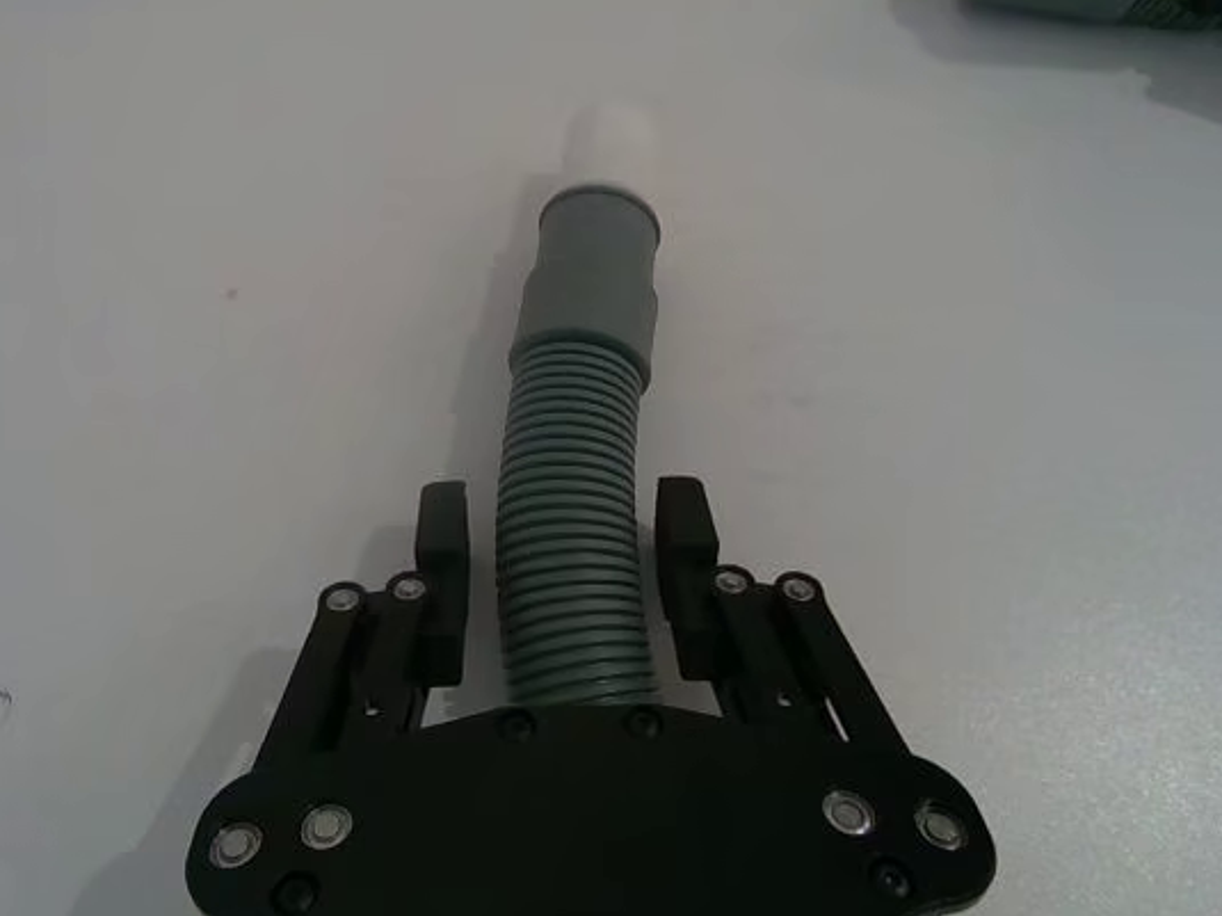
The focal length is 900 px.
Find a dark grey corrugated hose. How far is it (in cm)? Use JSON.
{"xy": [567, 563], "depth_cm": 12.9}
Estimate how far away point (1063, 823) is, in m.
0.12
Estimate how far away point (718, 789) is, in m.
0.09
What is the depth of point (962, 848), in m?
0.08
